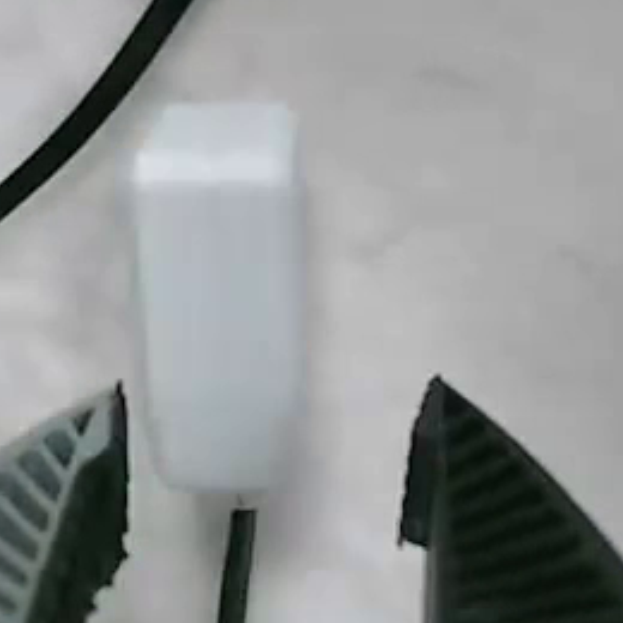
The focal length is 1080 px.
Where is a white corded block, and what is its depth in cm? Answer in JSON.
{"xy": [216, 283], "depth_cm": 14.7}
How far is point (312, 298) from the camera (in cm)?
16.6
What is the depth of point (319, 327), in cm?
16.6
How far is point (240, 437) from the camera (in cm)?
15.2
